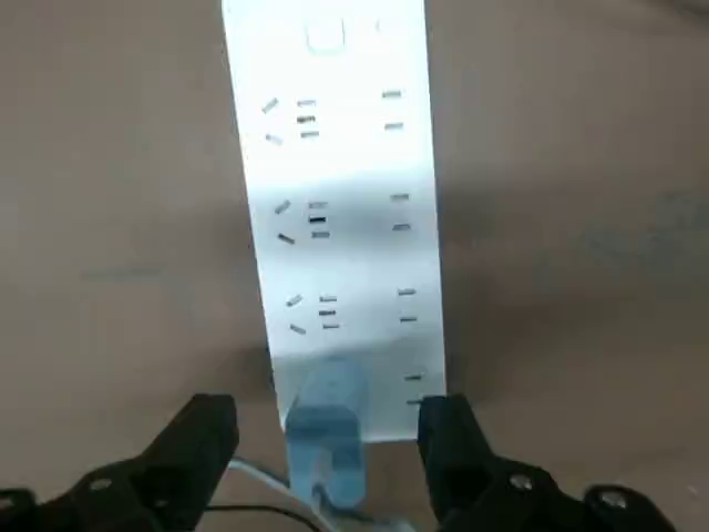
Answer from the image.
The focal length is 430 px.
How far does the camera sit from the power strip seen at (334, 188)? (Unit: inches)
7.2 in
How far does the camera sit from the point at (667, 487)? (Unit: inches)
9.4 in
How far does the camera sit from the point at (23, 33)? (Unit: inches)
7.4 in
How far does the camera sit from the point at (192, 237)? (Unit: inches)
8.1 in
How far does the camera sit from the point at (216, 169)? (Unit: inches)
7.9 in
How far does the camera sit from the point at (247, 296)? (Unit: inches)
8.4 in
